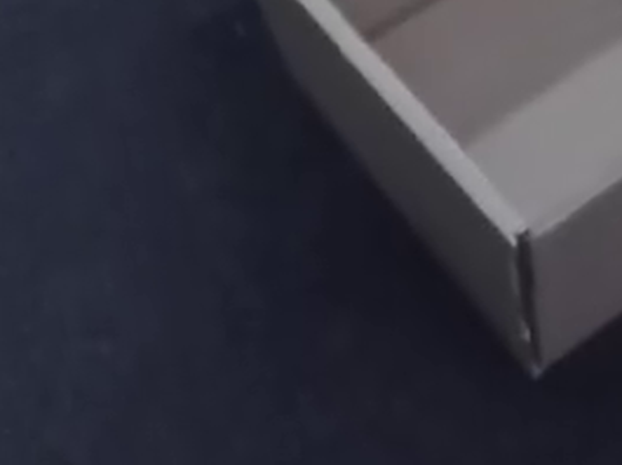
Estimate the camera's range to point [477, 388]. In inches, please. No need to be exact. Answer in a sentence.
The estimated depth of point [477, 388] from the camera is 14 inches.
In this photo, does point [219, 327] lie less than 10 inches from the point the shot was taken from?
no
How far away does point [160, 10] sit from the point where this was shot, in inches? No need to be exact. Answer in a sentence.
Point [160, 10] has a depth from the camera of 17 inches.
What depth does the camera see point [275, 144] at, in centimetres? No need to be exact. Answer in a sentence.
In this image, the depth of point [275, 144] is roughly 41 centimetres.
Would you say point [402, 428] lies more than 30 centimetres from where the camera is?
yes
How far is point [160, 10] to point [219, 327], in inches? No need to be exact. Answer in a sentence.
A straight line from point [160, 10] to point [219, 327] would be 5 inches long.
